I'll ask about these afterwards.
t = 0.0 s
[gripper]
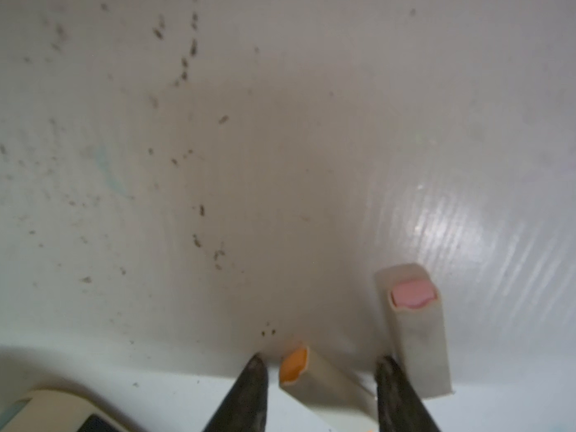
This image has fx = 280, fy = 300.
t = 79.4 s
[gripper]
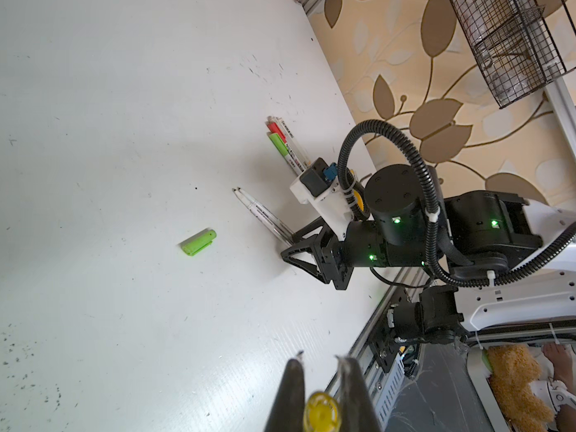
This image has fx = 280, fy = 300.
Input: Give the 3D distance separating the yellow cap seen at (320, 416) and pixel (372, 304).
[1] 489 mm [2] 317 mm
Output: 1
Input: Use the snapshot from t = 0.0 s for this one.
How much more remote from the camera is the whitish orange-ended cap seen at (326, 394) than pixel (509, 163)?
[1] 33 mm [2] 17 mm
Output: 1
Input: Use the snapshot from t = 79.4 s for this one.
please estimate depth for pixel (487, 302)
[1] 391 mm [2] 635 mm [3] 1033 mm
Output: 1
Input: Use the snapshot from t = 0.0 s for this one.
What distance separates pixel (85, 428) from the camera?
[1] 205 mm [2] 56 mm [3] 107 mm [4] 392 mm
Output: 3
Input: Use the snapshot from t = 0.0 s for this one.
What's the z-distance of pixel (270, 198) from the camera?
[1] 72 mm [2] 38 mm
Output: 1
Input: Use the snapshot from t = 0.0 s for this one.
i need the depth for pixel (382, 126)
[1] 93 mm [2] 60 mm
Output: 2
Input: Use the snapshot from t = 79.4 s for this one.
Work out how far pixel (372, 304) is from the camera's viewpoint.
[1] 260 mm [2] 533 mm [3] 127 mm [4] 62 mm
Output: 2
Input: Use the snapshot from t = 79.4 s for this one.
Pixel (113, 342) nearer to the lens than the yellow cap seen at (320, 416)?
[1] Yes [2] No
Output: 2
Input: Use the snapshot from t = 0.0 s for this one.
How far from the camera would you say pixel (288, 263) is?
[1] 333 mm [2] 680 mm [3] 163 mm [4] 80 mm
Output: 4
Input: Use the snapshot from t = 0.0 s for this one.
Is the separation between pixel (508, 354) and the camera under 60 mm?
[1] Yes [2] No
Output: 2
